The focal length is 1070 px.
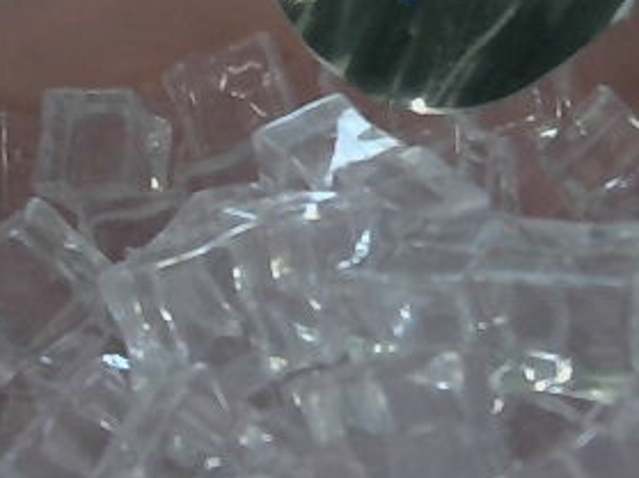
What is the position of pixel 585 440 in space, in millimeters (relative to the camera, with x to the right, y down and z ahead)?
(38, 29, 152)

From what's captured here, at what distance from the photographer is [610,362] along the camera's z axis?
0.577ft

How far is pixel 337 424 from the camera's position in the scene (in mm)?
176

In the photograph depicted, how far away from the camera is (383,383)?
0.180 metres

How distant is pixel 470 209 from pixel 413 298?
0.088 ft

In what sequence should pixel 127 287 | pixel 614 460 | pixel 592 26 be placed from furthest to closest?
pixel 127 287 > pixel 592 26 > pixel 614 460

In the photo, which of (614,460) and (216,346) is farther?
(216,346)

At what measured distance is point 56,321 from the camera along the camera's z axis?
0.201m

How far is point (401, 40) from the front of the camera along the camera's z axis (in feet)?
0.586

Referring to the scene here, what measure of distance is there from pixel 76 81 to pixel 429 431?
0.418ft

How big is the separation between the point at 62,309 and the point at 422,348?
0.225 ft

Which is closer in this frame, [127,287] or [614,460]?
[614,460]

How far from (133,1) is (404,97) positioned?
0.315 ft

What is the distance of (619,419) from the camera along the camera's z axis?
154 mm

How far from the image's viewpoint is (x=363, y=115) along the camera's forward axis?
0.773 ft

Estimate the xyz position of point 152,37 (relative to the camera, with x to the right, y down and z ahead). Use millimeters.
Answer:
(-40, -49, 255)

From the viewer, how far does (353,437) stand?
174 mm

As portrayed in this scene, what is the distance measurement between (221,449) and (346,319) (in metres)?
0.032

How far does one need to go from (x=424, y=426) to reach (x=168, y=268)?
0.185ft

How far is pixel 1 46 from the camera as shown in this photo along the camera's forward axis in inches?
9.41

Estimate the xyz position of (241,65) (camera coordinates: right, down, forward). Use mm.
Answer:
(-18, -41, 248)

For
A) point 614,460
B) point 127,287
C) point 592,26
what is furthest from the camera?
point 127,287

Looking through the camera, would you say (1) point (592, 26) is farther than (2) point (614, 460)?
Yes
